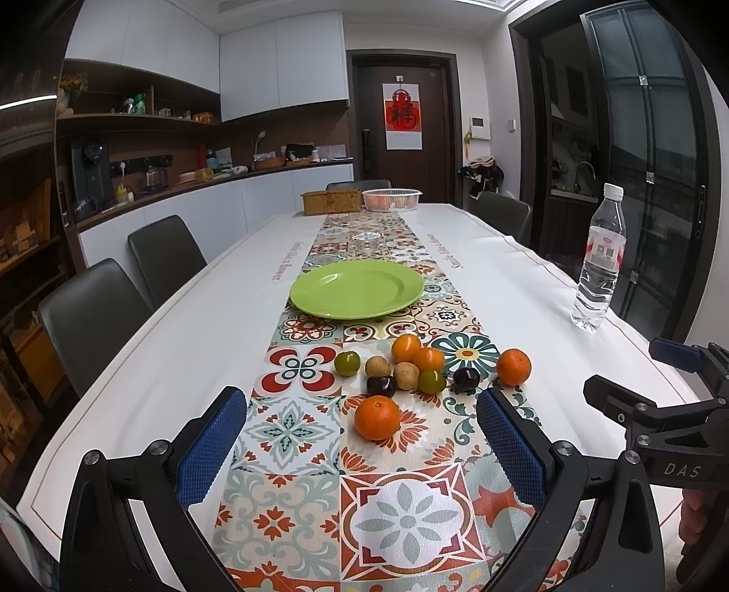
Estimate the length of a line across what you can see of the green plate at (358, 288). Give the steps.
Real size: about 21.4 cm
Edges: (290, 289), (422, 289)
Apparent size = 422 - 290 = 132 px
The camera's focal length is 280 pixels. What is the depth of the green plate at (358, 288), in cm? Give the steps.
Depth = focal length * real size / apparent size = 280 * 21.4 / 132 = 45.4 cm
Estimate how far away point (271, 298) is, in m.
0.48
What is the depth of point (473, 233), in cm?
78.5
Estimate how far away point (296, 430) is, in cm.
23.9
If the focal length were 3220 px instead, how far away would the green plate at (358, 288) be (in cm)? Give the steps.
Depth = focal length * real size / apparent size = 3220 * 21.4 / 132 = 522.0 cm
